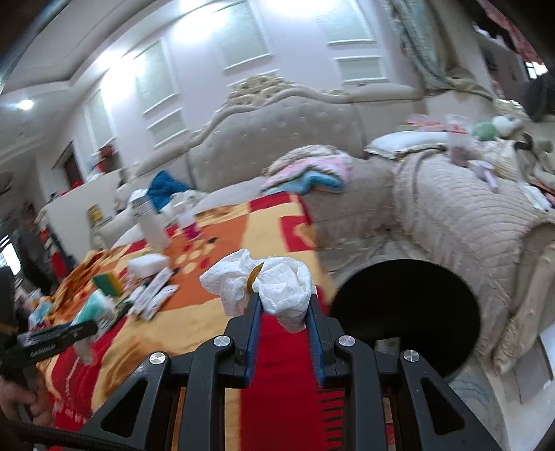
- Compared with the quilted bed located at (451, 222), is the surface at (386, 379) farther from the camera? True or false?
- false
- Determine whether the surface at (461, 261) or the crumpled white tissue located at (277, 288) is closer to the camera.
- the crumpled white tissue located at (277, 288)
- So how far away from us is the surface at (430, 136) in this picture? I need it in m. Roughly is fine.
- 1.02 m
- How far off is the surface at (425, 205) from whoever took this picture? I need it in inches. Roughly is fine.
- 31 in
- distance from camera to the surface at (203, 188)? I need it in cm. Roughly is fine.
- 177 cm
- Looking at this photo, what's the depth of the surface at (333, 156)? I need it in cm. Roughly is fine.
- 110 cm
